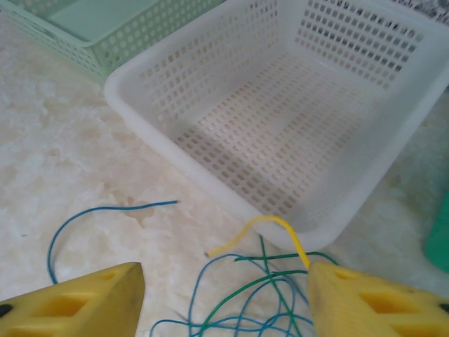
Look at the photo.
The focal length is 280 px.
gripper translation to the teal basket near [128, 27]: left 132 mm, up 87 mm, forward 359 mm
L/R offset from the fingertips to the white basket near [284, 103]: right 86 mm
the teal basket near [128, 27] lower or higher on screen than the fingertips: higher
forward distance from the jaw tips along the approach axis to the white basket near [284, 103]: 328 mm
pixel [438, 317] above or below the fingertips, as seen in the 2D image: below
